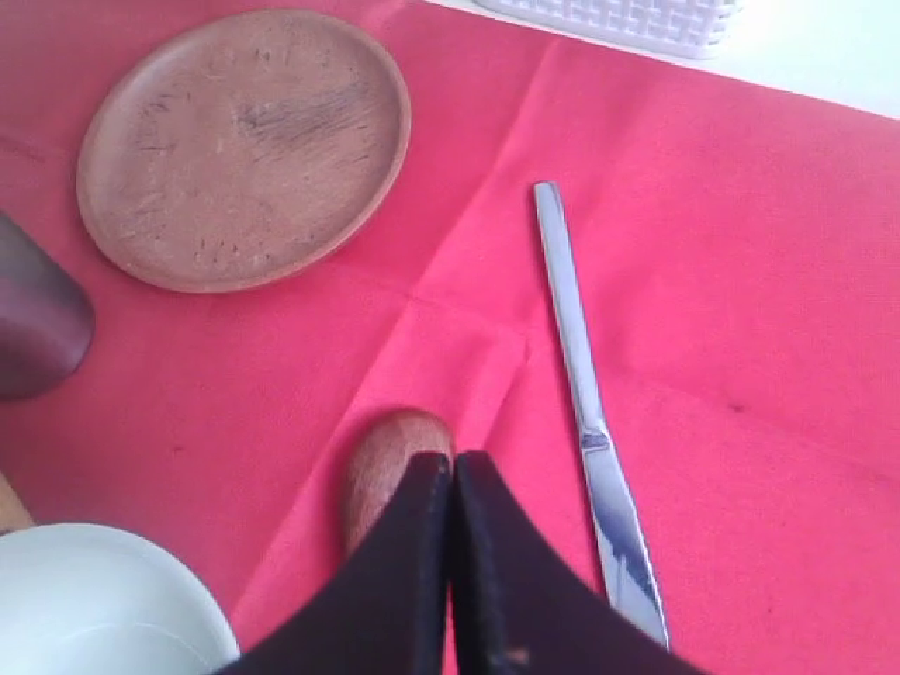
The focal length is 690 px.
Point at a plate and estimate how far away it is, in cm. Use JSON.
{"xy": [248, 146], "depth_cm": 31.4}
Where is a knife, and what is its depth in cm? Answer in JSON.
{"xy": [633, 591], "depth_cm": 22.4}
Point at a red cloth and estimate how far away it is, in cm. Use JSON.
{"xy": [736, 207], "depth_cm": 27.4}
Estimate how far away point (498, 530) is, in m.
0.09
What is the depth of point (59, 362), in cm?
27.8
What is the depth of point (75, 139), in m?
0.34
